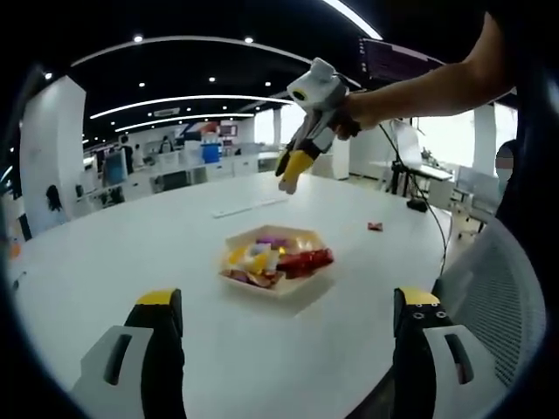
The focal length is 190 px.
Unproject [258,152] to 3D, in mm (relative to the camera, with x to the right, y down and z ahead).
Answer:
(-625, -1327, 3960)

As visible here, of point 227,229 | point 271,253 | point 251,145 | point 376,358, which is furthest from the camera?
point 251,145

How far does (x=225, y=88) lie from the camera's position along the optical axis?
13.614ft

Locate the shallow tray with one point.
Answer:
(234,251)

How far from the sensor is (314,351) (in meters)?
0.18

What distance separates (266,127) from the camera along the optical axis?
5.35 metres

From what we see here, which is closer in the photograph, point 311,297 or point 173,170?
point 311,297

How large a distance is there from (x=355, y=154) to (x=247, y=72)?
3.62 m

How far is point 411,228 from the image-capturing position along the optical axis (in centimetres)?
47.1

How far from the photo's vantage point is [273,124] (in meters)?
5.28

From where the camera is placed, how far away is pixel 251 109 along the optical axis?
5.44 meters

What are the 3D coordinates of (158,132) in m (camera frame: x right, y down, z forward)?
(-4.315, -2.668, 4.675)

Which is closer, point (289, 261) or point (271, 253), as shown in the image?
point (289, 261)

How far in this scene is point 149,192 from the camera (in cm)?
184.9

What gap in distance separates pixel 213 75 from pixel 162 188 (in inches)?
111.33

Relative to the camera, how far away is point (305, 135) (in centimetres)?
27.7

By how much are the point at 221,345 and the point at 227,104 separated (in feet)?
21.84

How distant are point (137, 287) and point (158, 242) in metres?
0.19
